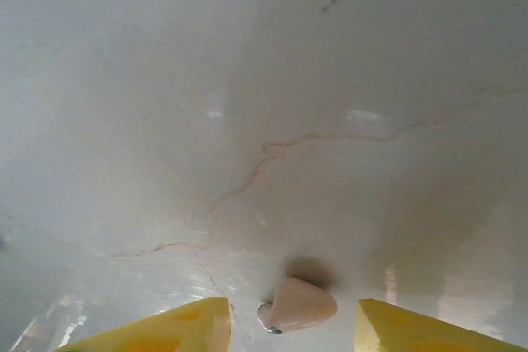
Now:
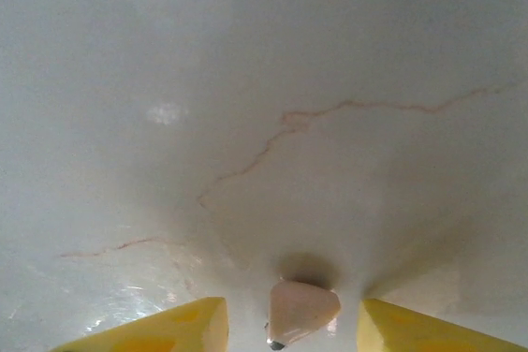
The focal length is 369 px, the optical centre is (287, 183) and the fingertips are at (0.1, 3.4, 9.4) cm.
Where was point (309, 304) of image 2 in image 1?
[309, 300]
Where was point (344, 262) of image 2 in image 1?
[339, 263]
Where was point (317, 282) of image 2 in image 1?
[319, 279]
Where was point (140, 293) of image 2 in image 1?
[176, 288]
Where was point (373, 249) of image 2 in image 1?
[362, 252]
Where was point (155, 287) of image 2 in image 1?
[187, 283]
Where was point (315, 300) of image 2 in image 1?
[312, 295]
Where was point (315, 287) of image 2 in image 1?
[313, 285]
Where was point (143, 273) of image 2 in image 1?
[176, 272]
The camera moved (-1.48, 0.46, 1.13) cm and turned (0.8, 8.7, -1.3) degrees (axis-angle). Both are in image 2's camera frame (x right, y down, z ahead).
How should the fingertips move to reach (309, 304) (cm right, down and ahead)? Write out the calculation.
Match in image 1: (309, 300)
Lens distortion: small
Corrected for the turn = (309, 300) rotated by (-0.8, -8.7, 1.3) degrees = (250, 306)
Disparity in x = 250 - 309 = -59 px
Pixels from centre = 250 - 287 = -37 px
Depth = (focal length · move right - pixels from centre · move ahead) / disparity = (369 · (-1.48) - (-37) · 1.13) / (-59) = (-546.12 - (-41.81)) / (-59) = -504.31 / (-59) = 8.5 cm
Right of the camera = (x - centre x) · depth / focal length = (309 - 287) · 8.5 / 369 = 0.5 cm
Down from the camera = (y - centre y) · depth / focal length = (304 - 183) · 8.5 / 369 = 2.8 cm
From the fingertips = (right, down, depth) - fingertips = (0.5, 2.8, 8.5) - (0.1, 3.4, 9.4) = (0.4, -0.6, -0.9) cm
Between the fingers? yes
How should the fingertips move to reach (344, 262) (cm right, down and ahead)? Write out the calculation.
Match in image 1: (339, 263)
Lens distortion: small
Corrected for the turn = (339, 263) rotated by (-0.8, -8.7, 1.3) degrees = (281, 268)
Disparity in x = 281 - 344 = -63 px
Pixels from centre = 281 - 287 = -6 px
Depth = (focal length · move right - pixels from centre · move ahead) / disparity = (369 · (-1.48) - (-6) · 1.13) / (-63) = (-546.12 - (-6.78)) / (-63) = -539.34 / (-63) = 8.6 cm
Right of the camera = (x - centre x) · depth / focal length = (344 - 287) · 8.6 / 369 = 1.3 cm
Down from the camera = (y - centre y) · depth / focal length = (262 - 183) · 8.6 / 369 = 1.8 cm
From the fingertips = (right, down, depth) - fingertips = (1.3, 1.8, 8.6) - (0.1, 3.4, 9.4) = (1.2, -1.6, -0.8) cm
Between the fingers? maybe
